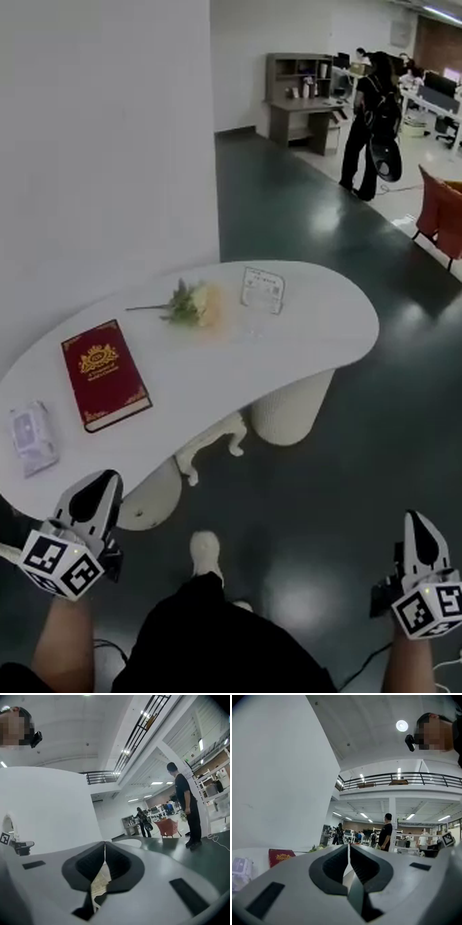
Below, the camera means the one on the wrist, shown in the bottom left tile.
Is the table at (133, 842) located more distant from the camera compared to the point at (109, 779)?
No.
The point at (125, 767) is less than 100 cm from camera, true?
No.
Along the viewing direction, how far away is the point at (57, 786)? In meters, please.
Roughly 0.875 m from the viewpoint.
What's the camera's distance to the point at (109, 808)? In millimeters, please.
I'd say 4221 mm.
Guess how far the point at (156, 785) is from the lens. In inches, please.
Around 204.9 in.
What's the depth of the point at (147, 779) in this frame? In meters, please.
Looks like 3.586 m.
